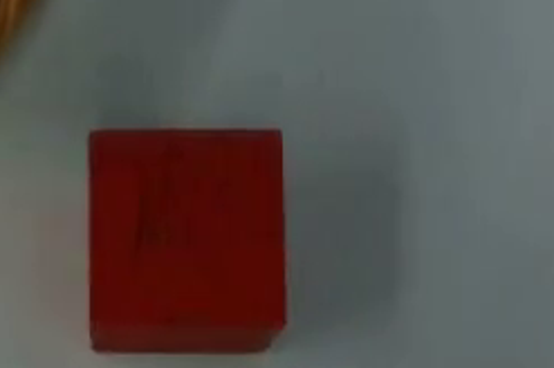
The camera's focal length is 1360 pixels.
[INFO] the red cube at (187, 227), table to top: 2 inches
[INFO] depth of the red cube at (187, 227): 13 inches
